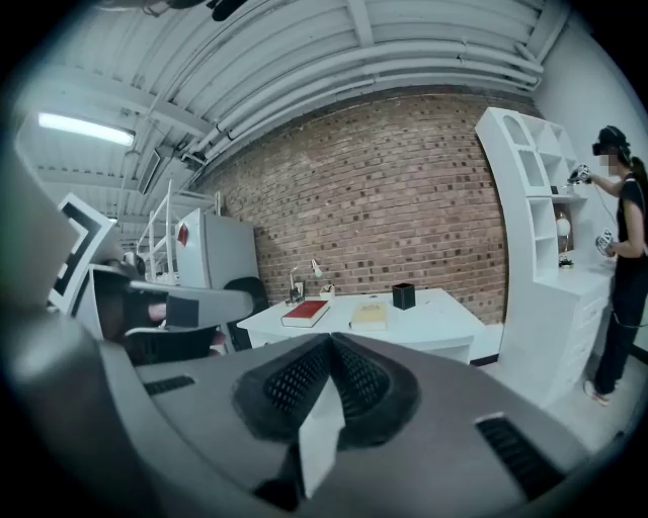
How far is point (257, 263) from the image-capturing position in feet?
4.73

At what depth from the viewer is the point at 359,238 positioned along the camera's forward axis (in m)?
1.11

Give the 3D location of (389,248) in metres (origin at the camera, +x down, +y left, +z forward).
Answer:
(-0.069, -0.424, 1.043)

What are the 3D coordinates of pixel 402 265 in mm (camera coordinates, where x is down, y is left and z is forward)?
(53, -514, 1019)

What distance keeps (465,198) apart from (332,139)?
1149 millimetres

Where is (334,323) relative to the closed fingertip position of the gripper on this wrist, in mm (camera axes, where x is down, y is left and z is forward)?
(260, -32, 595)

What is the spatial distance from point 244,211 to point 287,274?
0.84 m

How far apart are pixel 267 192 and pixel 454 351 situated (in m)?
1.71

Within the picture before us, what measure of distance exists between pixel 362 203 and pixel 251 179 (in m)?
1.22

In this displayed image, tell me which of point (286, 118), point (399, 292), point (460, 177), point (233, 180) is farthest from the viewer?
point (233, 180)

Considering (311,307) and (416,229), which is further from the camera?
(416,229)

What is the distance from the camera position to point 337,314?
2.662 feet

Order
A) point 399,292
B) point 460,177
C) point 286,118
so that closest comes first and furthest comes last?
point 399,292 → point 460,177 → point 286,118

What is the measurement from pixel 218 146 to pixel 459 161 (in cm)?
234.4

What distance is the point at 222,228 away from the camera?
1.03m

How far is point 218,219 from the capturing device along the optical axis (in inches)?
39.38

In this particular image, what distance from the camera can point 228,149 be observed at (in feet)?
4.97

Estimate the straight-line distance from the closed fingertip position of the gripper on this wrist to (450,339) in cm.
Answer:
54.9

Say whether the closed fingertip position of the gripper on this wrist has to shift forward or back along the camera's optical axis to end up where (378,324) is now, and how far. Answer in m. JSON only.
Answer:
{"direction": "forward", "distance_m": 0.458}

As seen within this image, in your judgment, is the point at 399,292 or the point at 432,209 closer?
the point at 399,292

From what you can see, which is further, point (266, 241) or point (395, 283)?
point (266, 241)

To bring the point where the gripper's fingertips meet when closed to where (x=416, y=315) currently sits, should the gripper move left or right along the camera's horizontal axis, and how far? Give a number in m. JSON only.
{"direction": "right", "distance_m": 0.409}

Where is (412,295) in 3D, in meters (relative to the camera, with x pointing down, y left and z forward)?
(0.193, -0.423, 0.713)

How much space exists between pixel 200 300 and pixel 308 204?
48.97 inches

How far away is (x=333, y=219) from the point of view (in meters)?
1.16

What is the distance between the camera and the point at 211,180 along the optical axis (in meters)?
1.70

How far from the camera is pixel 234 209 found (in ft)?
5.03
